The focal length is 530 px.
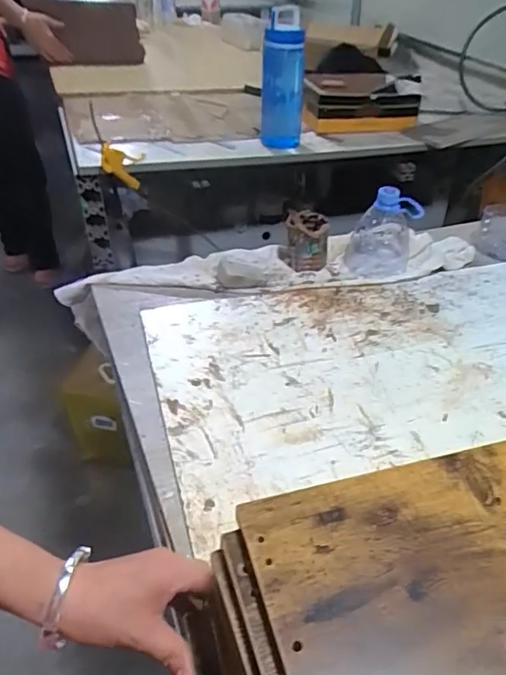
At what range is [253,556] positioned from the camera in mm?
288

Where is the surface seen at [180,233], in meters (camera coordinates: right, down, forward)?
(-0.225, -0.325, 1.751)

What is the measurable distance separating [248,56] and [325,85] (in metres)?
1.144

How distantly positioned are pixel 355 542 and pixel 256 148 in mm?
1326

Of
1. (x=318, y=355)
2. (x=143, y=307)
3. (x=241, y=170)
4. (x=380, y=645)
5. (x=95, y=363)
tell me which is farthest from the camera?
(x=95, y=363)

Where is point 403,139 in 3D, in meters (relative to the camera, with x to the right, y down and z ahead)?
(0.423, -0.549, 1.508)

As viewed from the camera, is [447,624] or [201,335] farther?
[201,335]

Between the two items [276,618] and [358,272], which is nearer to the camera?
[276,618]

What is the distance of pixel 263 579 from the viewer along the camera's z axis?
0.913 feet

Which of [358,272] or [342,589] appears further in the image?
[358,272]

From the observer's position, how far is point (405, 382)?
63.2 centimetres

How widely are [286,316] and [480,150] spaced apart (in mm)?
1188

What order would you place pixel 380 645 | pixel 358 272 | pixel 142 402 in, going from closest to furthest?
1. pixel 380 645
2. pixel 142 402
3. pixel 358 272

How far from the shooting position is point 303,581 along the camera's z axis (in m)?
0.276

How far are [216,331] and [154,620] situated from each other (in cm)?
42.2

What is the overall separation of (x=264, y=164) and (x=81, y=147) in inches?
18.08

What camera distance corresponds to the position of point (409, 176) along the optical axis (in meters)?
1.577

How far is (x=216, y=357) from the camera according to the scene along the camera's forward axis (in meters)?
0.674

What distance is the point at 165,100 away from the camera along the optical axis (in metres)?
1.854

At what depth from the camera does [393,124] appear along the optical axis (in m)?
1.569

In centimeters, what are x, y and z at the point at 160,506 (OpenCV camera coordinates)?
(-8.7, 16.0, 50.0)

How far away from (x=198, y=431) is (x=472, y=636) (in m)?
0.364

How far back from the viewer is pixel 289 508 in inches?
12.33
